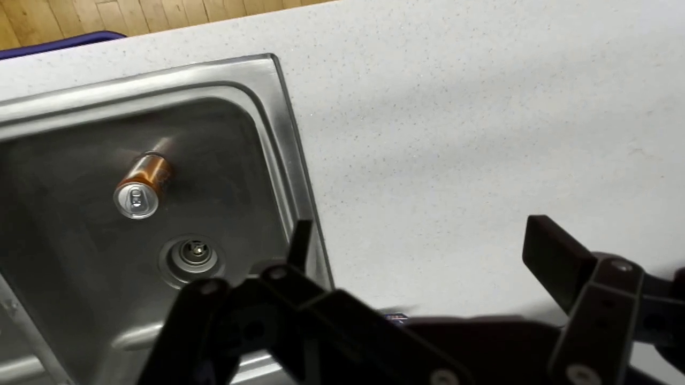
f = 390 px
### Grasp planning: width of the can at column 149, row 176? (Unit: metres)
0.052

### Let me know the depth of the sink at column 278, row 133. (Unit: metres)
0.497

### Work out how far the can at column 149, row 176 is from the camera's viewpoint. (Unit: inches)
21.5

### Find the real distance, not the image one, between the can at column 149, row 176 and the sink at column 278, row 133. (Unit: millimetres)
202

